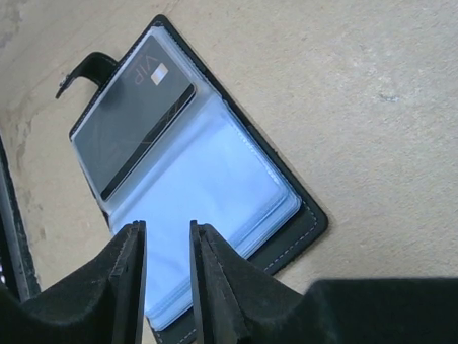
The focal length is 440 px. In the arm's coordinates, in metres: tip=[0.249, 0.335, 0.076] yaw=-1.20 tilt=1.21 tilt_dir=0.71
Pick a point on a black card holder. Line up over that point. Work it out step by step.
Black card holder: at (95, 69)
Going straight down, the gripper lands at: (254, 221)
Error right in the picture ≈ -0.109 m
Error up in the picture ≈ 0.100 m
Picture right, in the arm's axes = (cos(yaw), sin(yaw)) = (cos(-1.20), sin(-1.20)) = (0.362, -0.932)
Picture up, in the arm's axes = (-sin(yaw), cos(yaw)) = (0.932, 0.362)
Move = error right · picture right + error up · picture up = -0.109 · (0.362, -0.932) + 0.100 · (0.932, 0.362) = (0.054, 0.138) m
New position = tip + move = (0.249, 0.335) + (0.054, 0.138) = (0.303, 0.473) m
Distance to move = √(0.054² + 0.138²) = 0.148 m
Lined up to begin with (within 0.02 m)? 0.148 ≥ 0.02, so no
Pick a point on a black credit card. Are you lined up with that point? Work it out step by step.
Black credit card: at (146, 96)
Going straight down, the gripper lands at: (254, 221)
Error right in the picture ≈ -0.064 m
Error up in the picture ≈ 0.071 m
Picture right, in the arm's axes = (cos(yaw), sin(yaw)) = (cos(-1.20), sin(-1.20)) = (0.362, -0.932)
Picture up, in the arm's axes = (-sin(yaw), cos(yaw)) = (0.932, 0.362)
Move = error right · picture right + error up · picture up = -0.064 · (0.362, -0.932) + 0.071 · (0.932, 0.362) = (0.043, 0.085) m
New position = tip + move = (0.249, 0.335) + (0.043, 0.085) = (0.292, 0.420) m
Distance to move = √(0.043² + 0.085²) = 0.095 m
Lined up (within 0.02 m)? 0.095 ≥ 0.02, so no
